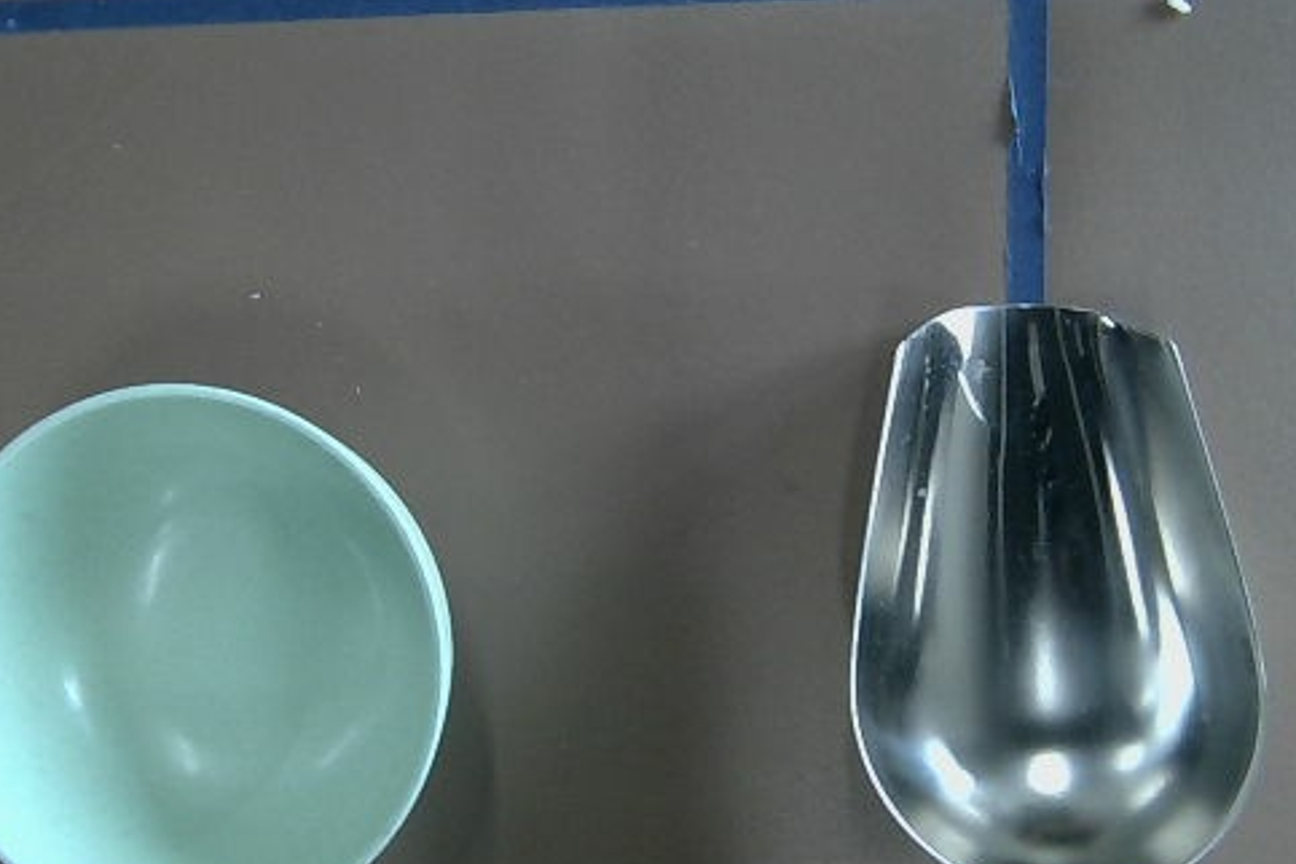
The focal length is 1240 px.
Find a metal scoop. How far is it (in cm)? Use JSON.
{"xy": [1055, 629], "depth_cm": 31.2}
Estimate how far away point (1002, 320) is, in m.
0.327
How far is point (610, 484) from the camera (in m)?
0.347
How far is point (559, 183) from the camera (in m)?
0.345
